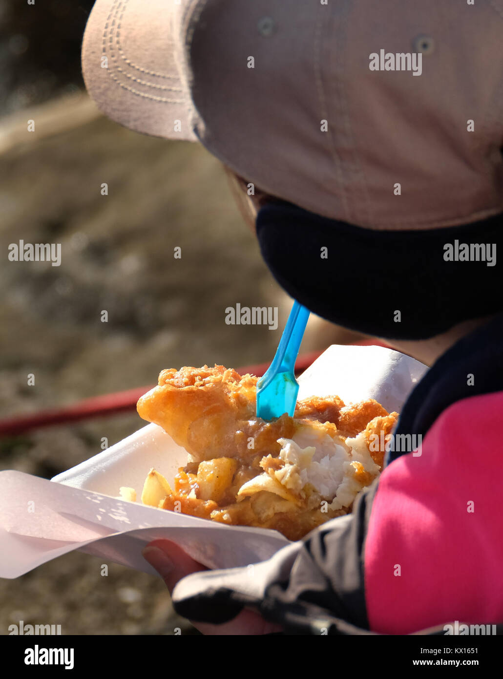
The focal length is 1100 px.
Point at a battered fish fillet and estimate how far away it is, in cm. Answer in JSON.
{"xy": [264, 451], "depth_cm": 59.0}
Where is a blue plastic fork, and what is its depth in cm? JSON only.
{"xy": [282, 369], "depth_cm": 60.3}
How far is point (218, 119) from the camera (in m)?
0.456
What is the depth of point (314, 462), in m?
0.578
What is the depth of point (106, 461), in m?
0.641
